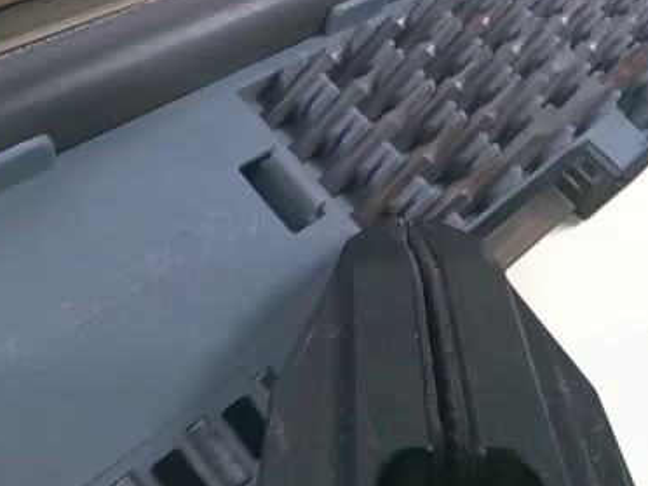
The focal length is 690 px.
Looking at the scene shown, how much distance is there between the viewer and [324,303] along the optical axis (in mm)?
85

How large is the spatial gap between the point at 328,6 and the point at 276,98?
2.7 centimetres

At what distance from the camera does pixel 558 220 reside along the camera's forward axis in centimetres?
13.9

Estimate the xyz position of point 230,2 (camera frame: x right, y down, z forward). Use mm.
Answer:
(-19, -49, 135)

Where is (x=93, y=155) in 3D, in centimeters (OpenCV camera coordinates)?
(-4.0, -1.5, 11.9)

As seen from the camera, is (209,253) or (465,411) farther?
(209,253)

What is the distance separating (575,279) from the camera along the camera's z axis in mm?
126

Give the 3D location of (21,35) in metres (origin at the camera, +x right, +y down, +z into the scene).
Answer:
(-0.061, -0.042, 0.135)

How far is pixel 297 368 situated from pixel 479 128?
0.299 feet

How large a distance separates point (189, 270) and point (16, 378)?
0.093 ft

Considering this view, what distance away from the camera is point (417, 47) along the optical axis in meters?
0.152

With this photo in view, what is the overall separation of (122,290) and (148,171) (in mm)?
24

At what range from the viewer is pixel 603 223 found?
13.6cm

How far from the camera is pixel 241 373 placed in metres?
0.100

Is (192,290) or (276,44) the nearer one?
(192,290)

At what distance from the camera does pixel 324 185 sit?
0.128 metres

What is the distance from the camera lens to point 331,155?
0.436 feet

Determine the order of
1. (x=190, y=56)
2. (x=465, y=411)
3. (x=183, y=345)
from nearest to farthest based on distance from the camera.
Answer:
(x=465, y=411)
(x=183, y=345)
(x=190, y=56)

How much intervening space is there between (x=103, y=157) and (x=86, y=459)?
0.051m

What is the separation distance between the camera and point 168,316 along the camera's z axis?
0.337 ft

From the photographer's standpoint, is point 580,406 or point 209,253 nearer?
point 580,406

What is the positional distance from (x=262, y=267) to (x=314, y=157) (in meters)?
0.031

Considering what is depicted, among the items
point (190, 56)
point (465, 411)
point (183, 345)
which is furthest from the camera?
point (190, 56)
